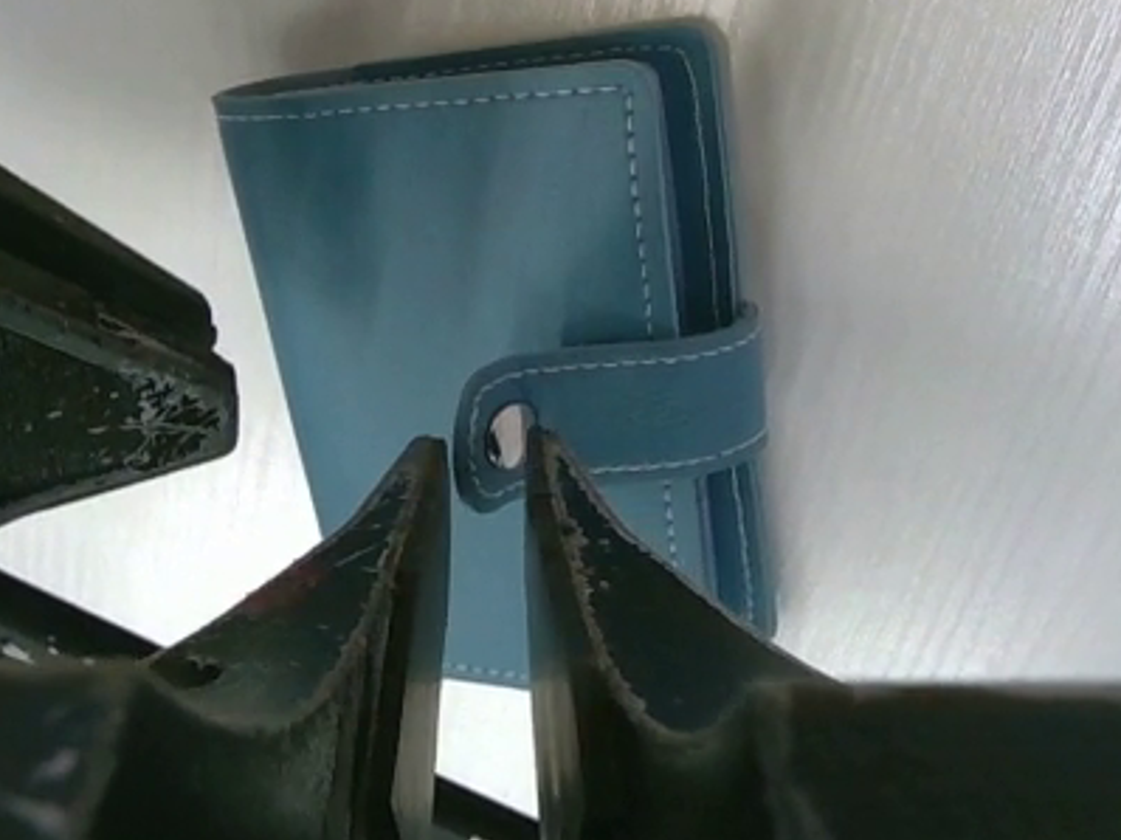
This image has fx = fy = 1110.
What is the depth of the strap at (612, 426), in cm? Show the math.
Physical size ≈ 2.1 cm
Endpoints: (595, 347), (624, 479)
Size in the image = √((624 - 595)² + (479 - 347)²) = 135 px
Depth = focal length · physical size / size in the image = 1110 · 2.1 / 135 = 17.3 cm
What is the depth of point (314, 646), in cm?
7.9
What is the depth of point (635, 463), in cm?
16.4
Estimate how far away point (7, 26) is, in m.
0.200
